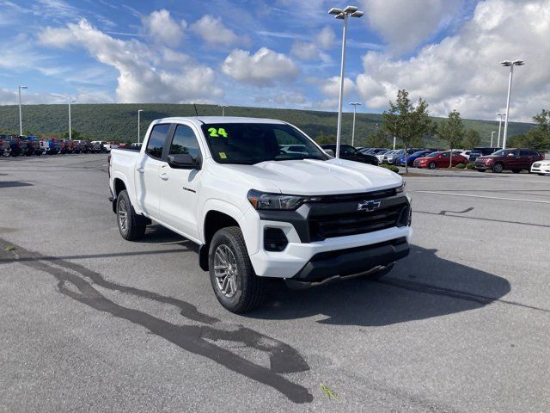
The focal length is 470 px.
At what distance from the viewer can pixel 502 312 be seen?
4535mm

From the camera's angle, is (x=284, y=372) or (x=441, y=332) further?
(x=441, y=332)

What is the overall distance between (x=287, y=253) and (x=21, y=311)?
8.75ft

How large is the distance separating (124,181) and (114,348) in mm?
4017

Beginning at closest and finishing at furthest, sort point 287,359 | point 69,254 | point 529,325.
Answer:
1. point 287,359
2. point 529,325
3. point 69,254

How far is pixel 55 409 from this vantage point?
9.59ft

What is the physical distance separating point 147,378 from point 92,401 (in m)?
0.40

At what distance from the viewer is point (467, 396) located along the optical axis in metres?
3.09

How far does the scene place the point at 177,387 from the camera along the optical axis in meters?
3.18

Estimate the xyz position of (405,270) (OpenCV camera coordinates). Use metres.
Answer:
(1.62, 0.80, 5.89)

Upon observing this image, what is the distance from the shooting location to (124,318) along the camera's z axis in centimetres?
435

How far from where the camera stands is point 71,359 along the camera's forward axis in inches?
140

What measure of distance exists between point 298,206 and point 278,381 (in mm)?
1413

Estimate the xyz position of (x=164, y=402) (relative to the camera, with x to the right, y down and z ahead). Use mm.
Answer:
(-705, 1248, 3010)

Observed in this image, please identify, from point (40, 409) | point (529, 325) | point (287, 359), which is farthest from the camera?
point (529, 325)

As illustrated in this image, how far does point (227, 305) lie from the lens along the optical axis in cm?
448

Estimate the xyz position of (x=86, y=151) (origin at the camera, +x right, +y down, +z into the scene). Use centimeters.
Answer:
(-2206, -638, 5516)

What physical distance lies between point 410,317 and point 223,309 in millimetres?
1779

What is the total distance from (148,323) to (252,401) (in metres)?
1.60

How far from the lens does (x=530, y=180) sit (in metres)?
23.9

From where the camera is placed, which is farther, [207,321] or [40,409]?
[207,321]

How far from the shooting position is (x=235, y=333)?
404cm

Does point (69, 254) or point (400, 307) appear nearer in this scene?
point (400, 307)
